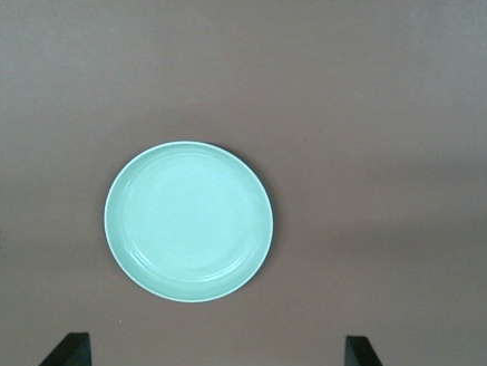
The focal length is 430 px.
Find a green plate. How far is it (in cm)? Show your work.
Position in the image: (187, 220)
Edges: (104, 222), (273, 222)
Apparent span = 273 - 104 = 169 px
Real span: about 20.0 cm
Distance from the camera = focal length * real span / apparent span = 430 * 20.0 / 169 = 50.9 cm
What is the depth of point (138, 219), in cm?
52.8
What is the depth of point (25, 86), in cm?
50.0
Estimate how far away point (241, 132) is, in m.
0.506
